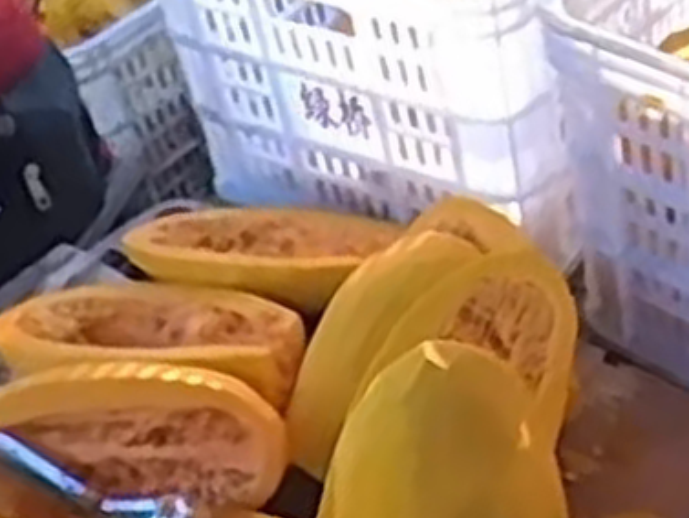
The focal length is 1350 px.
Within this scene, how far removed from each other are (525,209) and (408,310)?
17.3cm

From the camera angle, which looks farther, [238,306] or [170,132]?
[170,132]

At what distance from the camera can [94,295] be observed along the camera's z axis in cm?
107.6

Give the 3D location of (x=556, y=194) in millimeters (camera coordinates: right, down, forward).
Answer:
(163, -49, 1035)

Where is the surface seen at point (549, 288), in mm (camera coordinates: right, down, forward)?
(134, 20, 886)

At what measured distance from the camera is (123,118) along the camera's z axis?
4.963 ft

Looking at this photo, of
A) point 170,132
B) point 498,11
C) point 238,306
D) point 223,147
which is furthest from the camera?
point 170,132

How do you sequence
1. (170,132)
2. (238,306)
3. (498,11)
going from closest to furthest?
(498,11), (238,306), (170,132)

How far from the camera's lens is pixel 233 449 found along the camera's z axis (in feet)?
2.974

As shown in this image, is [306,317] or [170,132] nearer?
[306,317]

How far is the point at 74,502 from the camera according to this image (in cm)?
90.8

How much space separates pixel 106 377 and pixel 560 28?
370mm

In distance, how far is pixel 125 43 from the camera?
144.8 cm

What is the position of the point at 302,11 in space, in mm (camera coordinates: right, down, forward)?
(-31, -182, 1004)

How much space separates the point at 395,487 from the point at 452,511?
1.30 inches

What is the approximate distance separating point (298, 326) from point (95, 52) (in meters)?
0.568

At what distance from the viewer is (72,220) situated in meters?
1.221

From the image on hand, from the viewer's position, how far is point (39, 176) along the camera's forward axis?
1.172m

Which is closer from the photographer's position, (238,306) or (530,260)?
(530,260)

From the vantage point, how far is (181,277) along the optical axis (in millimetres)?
1071

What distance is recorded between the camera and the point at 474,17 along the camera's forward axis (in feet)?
2.949

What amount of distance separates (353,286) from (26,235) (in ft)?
1.131

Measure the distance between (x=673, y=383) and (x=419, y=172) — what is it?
254 millimetres
